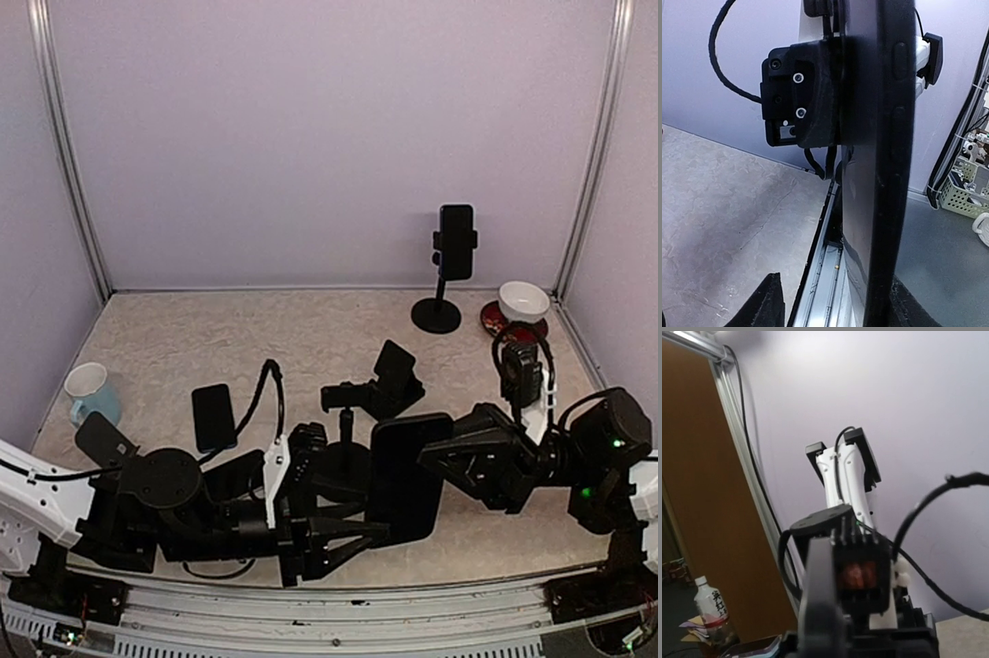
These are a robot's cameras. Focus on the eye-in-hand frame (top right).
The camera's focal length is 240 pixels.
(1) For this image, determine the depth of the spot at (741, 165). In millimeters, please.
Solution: It's 586 mm away.
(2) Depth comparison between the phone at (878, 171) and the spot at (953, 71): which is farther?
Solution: I think the spot at (953, 71).
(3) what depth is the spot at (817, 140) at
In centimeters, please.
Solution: It's about 13.6 cm away.
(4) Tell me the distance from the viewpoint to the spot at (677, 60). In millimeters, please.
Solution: That's 644 mm.
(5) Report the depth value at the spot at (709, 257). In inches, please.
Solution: Looks like 13.1 in.
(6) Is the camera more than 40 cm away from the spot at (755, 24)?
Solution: yes
